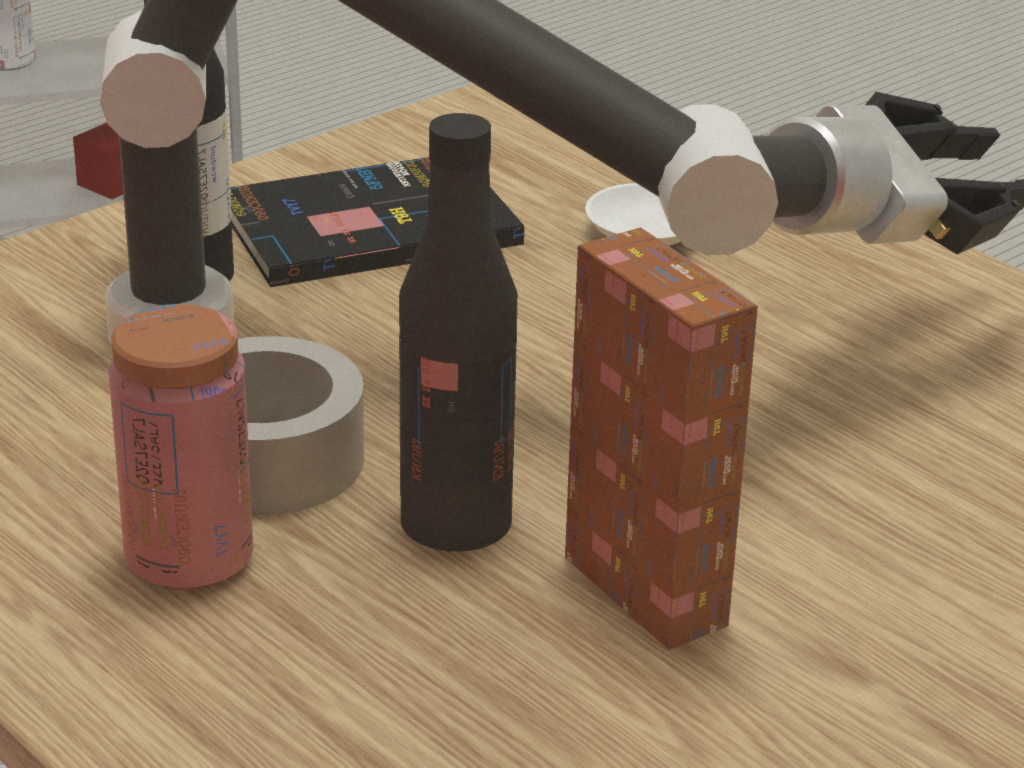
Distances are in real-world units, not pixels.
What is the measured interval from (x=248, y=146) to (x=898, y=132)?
102.00 inches

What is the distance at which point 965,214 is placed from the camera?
4.108 feet

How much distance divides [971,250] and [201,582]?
23.96 inches

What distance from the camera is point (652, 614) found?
109.3cm

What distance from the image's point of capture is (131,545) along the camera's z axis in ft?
3.665

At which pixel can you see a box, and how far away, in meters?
[657, 433], 1.044 meters

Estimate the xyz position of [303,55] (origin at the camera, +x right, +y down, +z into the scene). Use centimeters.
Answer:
(-38.8, -61.1, 409.3)

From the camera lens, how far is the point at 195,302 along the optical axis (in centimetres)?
130.9

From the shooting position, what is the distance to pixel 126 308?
1.301 meters

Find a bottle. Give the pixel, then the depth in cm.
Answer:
(457,354), 109.6 cm

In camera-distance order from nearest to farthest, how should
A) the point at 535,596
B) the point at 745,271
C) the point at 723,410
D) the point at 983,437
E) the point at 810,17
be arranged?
the point at 723,410 → the point at 535,596 → the point at 983,437 → the point at 745,271 → the point at 810,17

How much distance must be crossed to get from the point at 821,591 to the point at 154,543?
1.120 ft

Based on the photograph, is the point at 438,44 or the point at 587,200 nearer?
the point at 438,44

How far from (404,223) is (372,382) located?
180 millimetres

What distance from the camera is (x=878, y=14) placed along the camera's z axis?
14.205 feet

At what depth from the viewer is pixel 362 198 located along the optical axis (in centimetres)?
147.8

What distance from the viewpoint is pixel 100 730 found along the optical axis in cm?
103.0

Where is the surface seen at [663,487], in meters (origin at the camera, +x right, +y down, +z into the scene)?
(0.072, 0.049, 1.052)

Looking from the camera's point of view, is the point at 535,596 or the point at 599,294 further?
the point at 535,596
